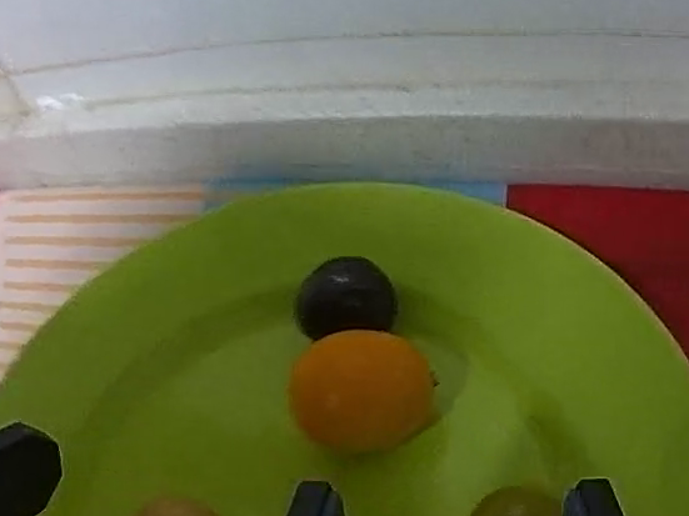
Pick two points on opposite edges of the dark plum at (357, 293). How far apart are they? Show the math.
Actual size ≈ 2.9 cm
Endpoints: (295, 302), (395, 289)
Apparent size = √((395 - 295)² + (302 - 289)²) = 101 px
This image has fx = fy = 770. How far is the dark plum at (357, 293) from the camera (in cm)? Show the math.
Depth = focal length · actual size / apparent size = 770 · 2.9 / 101 = 22.1 cm
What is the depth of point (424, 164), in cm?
24.5
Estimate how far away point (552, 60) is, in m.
0.222
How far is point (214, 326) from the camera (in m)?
0.230
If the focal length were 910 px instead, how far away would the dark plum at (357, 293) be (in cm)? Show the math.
Depth = focal length · actual size / apparent size = 910 · 2.9 / 101 = 26.1 cm
